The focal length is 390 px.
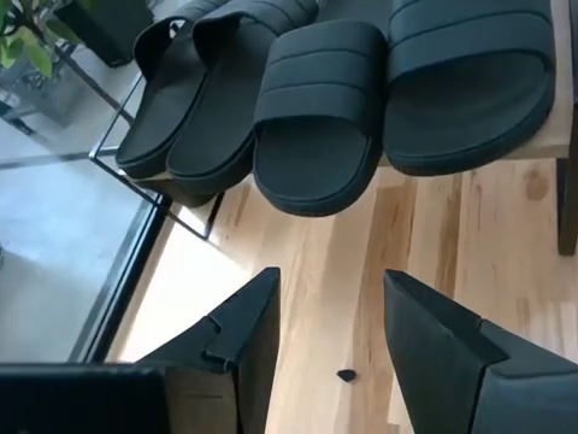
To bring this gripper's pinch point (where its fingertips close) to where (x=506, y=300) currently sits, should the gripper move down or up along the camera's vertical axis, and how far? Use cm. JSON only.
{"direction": "down", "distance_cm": 4.9}

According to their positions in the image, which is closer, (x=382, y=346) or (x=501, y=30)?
(x=501, y=30)

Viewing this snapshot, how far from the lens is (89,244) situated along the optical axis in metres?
2.133

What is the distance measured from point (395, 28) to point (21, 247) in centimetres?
282.8

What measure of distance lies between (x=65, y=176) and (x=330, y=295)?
2775 millimetres

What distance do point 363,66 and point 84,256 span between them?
2.197 m

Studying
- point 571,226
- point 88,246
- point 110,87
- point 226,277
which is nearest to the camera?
point 571,226

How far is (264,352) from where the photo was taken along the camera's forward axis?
75 millimetres

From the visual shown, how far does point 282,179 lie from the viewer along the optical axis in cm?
25.3

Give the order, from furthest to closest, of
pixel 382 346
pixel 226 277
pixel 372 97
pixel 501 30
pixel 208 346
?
pixel 226 277, pixel 382 346, pixel 372 97, pixel 501 30, pixel 208 346

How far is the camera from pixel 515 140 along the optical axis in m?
0.202

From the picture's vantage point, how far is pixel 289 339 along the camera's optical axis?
391 mm

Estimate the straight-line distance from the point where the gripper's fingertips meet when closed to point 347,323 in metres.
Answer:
0.277

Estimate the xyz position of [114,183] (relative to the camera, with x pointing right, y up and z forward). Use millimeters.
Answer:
(-1026, 195, 2332)

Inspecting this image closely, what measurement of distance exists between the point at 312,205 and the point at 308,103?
64 mm

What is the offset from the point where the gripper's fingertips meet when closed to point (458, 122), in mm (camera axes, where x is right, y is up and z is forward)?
(79, 72, 102)

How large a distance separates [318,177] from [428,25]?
10.7 centimetres

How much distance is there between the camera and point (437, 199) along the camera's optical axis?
38.9cm

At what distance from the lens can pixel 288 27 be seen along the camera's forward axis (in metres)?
0.311

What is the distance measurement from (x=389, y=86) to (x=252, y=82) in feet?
0.456

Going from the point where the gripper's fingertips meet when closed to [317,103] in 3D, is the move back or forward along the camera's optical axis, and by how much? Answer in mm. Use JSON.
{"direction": "forward", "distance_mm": 130}

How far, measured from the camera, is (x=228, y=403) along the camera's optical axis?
50 millimetres

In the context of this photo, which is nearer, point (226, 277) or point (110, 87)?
point (226, 277)

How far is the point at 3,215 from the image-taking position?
9.183 ft

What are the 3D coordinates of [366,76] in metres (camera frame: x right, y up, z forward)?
(0.047, 0.085, 0.236)

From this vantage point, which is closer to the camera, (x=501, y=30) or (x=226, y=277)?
(x=501, y=30)

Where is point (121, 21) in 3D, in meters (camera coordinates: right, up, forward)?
(-1.386, 1.617, 3.257)
